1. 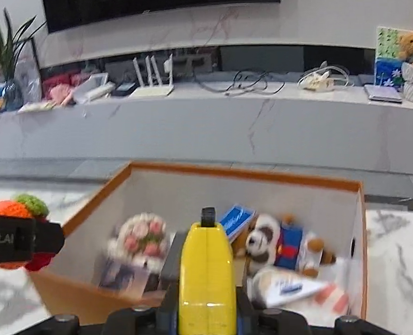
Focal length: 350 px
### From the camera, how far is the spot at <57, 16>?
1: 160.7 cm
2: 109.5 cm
1: 160.7 cm

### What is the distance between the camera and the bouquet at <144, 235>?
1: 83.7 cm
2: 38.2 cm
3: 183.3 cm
2: 38.2 cm

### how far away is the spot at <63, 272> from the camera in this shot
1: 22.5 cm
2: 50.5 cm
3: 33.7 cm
3: 33.7 cm

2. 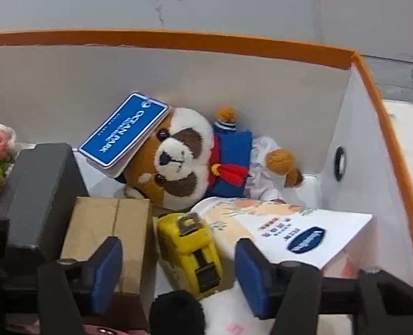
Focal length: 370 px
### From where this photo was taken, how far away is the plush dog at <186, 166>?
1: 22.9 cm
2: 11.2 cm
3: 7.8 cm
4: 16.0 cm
1: 22.9 cm

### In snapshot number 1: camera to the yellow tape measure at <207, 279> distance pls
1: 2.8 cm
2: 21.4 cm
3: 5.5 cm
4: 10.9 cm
4: 10.9 cm

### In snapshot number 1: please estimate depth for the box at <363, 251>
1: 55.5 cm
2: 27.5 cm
2: 27.5 cm

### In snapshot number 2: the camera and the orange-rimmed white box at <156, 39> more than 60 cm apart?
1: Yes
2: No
2: No

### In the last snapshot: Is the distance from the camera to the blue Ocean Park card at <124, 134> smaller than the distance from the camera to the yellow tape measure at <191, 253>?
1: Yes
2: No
2: No

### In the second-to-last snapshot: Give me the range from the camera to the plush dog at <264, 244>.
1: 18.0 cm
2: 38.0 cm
2: 38.0 cm

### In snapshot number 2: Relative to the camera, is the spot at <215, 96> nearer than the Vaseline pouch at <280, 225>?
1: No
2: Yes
1: No

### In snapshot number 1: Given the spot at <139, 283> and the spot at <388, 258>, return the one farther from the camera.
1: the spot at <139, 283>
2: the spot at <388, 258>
2: the spot at <388, 258>

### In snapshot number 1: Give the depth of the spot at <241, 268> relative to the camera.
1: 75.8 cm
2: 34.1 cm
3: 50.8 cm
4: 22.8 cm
2: 34.1 cm

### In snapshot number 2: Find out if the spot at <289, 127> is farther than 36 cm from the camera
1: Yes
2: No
2: No

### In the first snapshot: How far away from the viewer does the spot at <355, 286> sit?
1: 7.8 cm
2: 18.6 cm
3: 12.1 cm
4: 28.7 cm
4: 28.7 cm

